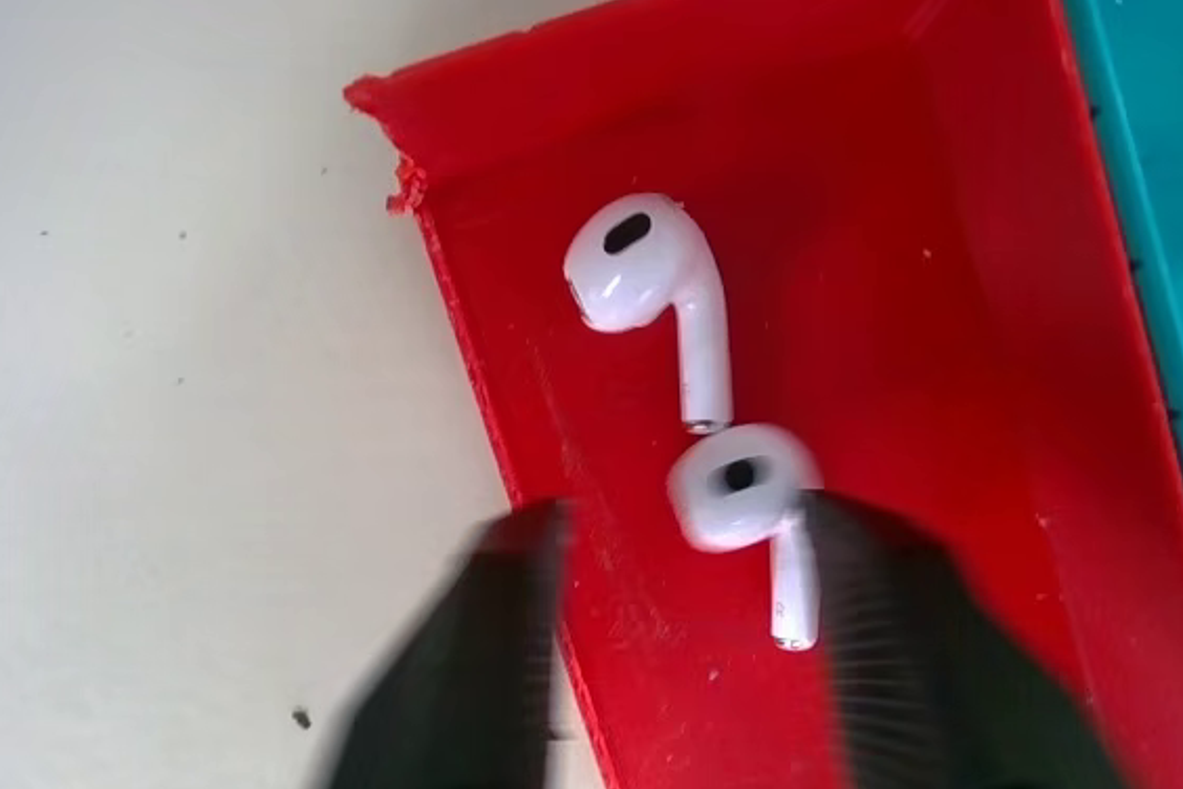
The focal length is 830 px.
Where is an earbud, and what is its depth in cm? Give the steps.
Pixel: (640, 259)
Edges: (609, 207), (718, 426)
Span in the image = √((718 - 609)² + (426 - 207)²) = 245 px
Actual span ≈ 3.6 cm
Distance from the camera = focal length × actual span / span in the image = 830 × 3.6 / 245 = 12.2 cm
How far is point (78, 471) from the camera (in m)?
0.140
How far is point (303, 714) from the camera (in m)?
0.143
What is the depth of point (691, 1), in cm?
9.7
